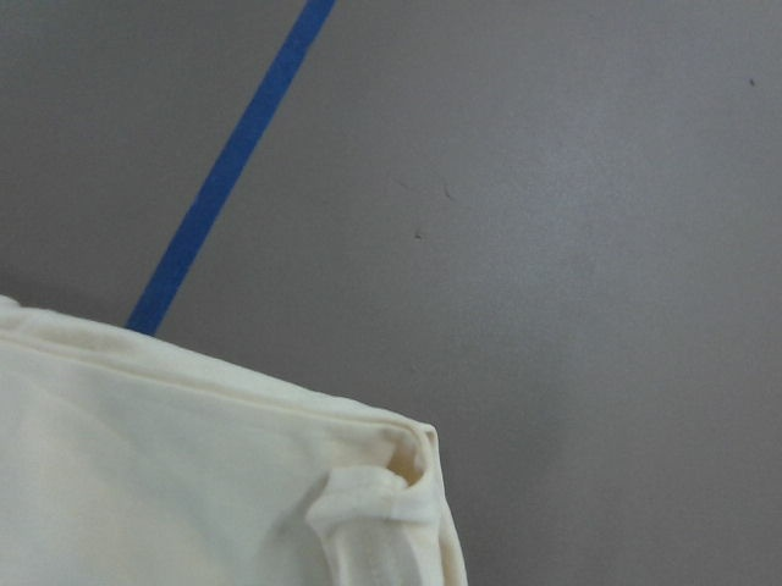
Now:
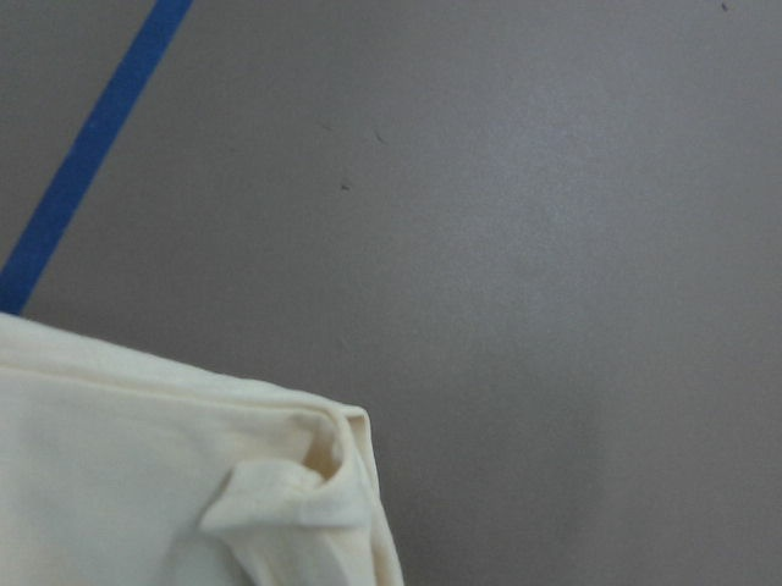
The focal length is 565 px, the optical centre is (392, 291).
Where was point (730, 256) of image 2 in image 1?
[751, 306]
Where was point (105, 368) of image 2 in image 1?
[229, 383]
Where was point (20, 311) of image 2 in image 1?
[154, 333]
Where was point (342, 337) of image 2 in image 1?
[414, 364]
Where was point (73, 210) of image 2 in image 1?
[197, 250]
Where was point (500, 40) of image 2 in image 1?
[552, 111]
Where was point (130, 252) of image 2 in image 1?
[242, 286]
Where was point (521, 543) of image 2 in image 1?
[561, 549]
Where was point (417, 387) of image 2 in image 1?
[476, 410]
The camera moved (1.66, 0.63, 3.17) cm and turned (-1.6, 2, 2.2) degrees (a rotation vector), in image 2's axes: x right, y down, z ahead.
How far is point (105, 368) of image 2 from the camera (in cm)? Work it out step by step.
In image 1: (229, 383)
Lens distortion: small
Corrected for the turn = (229, 383) rotated by (1.6, -2, -2.2) degrees = (212, 374)
Disparity in x = 212 - 105 = 107 px
Pixels from centre = 212 - 392 = -180 px
Depth = (focal length * move right - pixels from centre * move ahead) / disparity = (565 * 1.66 - (-180) * 3.17) / 107 = (937.9 - (-570.6)) / 107 = 1508.5 / 107 = 14.1 cm
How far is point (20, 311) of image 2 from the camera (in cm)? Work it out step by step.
In image 1: (154, 333)
Lens distortion: small
Corrected for the turn = (154, 333) rotated by (1.6, -2, -2.2) degrees = (132, 327)
Disparity in x = 132 - 20 = 112 px
Pixels from centre = 132 - 392 = -260 px
Depth = (focal length * move right - pixels from centre * move ahead) / disparity = (565 * 1.66 - (-260) * 3.17) / 112 = (937.9 - (-824.2)) / 112 = 1762.1 / 112 = 15.7 cm
